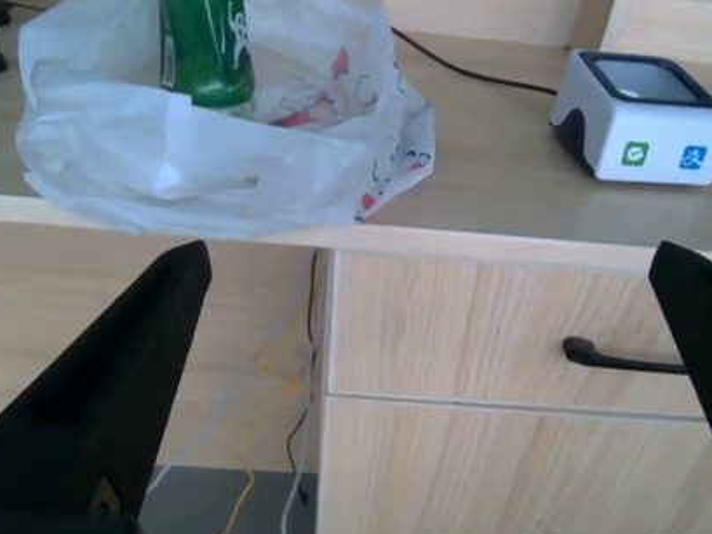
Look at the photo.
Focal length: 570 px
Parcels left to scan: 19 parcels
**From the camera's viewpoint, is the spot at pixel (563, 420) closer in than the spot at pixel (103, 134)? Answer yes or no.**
No

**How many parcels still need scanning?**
19 parcels

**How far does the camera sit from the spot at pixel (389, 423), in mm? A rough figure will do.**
399

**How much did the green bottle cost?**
I can't tell what the bottle cost from the photo.

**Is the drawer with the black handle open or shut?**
The drawer with the black handle is shut.

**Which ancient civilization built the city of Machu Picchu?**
The Inca

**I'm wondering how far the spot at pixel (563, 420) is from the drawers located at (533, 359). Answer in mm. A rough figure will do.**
70

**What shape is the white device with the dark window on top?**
It is roughly a box shape with rounded edges.

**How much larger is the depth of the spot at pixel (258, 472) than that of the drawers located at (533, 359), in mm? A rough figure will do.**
748

